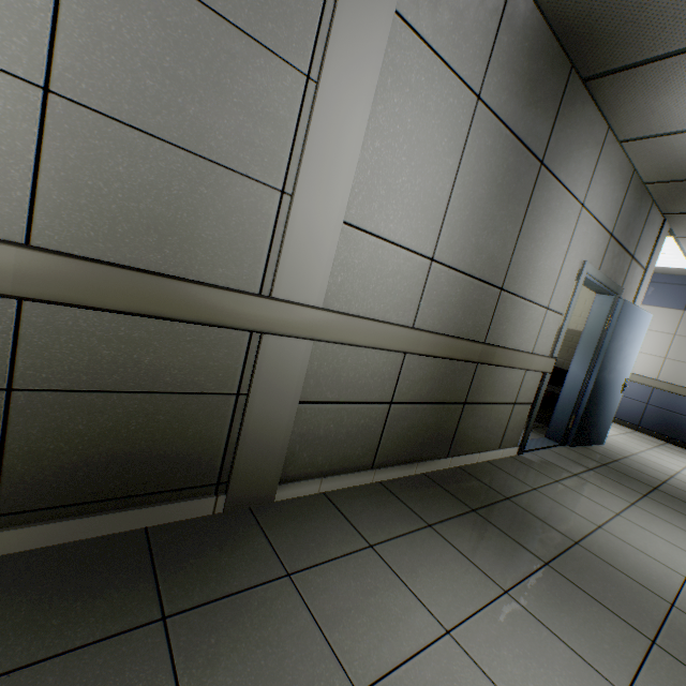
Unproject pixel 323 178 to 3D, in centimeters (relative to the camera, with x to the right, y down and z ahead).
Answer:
(-9, -78, 162)

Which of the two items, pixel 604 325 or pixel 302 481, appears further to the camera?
pixel 604 325

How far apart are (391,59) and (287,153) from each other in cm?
77

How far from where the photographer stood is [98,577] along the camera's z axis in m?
1.29

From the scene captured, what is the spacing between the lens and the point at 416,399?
2539 mm

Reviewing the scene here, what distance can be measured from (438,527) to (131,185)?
7.75ft

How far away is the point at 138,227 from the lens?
4.18 feet

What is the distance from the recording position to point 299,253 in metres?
1.65

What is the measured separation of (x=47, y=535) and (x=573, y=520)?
330 cm

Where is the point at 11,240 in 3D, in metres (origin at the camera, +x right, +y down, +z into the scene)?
(-1.05, -0.33, 1.09)

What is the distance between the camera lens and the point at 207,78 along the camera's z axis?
1.28m

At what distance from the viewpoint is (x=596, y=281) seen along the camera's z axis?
153 inches

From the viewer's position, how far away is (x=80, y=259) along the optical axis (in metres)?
1.17

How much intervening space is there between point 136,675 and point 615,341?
5.52 metres

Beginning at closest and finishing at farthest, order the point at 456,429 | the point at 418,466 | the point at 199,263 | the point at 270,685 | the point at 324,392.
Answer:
the point at 270,685, the point at 199,263, the point at 324,392, the point at 418,466, the point at 456,429

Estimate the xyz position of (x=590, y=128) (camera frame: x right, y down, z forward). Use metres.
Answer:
(2.13, -1.85, 2.95)

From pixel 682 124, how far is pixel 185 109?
387 cm

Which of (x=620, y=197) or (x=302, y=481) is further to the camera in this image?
(x=620, y=197)

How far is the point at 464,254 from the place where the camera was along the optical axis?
2422 millimetres

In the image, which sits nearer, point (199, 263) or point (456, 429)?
point (199, 263)

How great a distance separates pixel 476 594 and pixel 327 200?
2.05 m

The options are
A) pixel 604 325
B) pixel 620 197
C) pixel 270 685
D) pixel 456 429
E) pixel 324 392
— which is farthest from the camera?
pixel 604 325

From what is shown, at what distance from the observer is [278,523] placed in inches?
71.2
